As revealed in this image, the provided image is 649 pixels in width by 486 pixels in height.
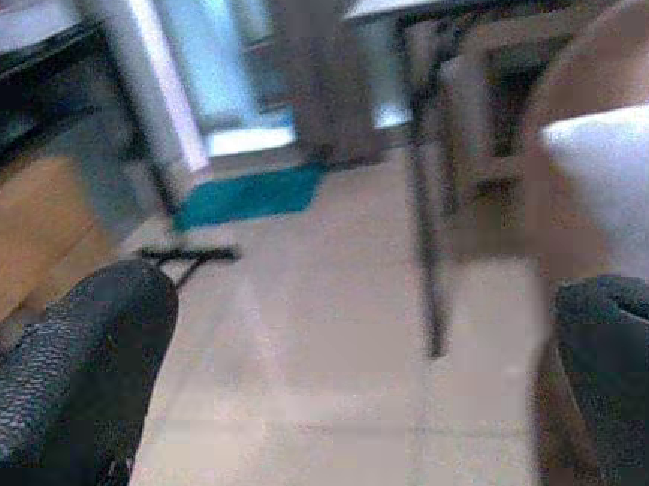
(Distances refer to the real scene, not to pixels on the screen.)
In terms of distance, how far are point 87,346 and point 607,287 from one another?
69 mm

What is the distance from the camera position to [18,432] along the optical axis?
6.0cm

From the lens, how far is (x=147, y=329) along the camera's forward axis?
0.273ft

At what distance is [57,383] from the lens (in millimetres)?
66

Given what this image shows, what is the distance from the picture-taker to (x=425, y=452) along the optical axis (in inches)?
42.49

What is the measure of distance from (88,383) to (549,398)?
0.596 m

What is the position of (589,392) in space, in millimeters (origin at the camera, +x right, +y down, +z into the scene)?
(40, 22, 92)

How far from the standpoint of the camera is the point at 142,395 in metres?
0.085

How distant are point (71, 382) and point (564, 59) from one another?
0.694 meters

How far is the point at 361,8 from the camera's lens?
3.084 feet

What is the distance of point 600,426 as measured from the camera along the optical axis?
0.089 meters

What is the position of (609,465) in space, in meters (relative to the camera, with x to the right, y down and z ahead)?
(0.041, 0.032, 0.087)

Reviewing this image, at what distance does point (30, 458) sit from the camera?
0.199 feet

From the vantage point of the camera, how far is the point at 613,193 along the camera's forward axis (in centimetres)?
33.5

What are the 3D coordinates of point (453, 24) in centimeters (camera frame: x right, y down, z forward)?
(22.6, -38.0, 107.1)
